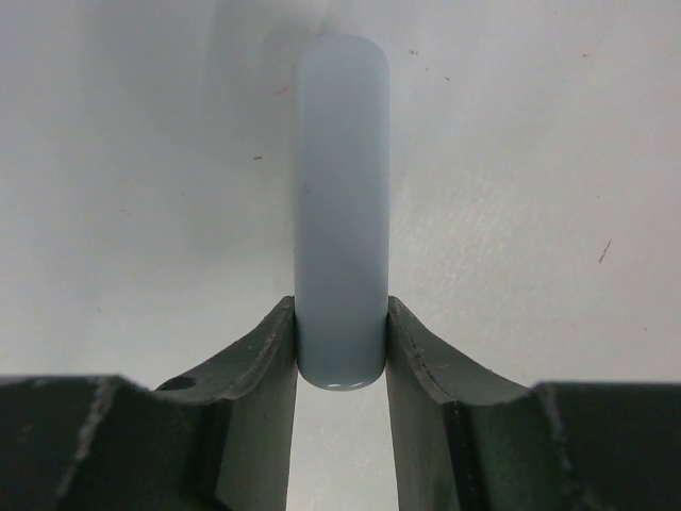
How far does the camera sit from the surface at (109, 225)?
roughly 17.3 cm

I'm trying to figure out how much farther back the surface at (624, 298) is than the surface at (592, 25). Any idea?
roughly 3.2 cm

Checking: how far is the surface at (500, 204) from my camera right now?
roughly 17.2 cm

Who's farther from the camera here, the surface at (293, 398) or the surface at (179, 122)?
the surface at (179, 122)

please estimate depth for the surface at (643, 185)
roughly 17.0 cm

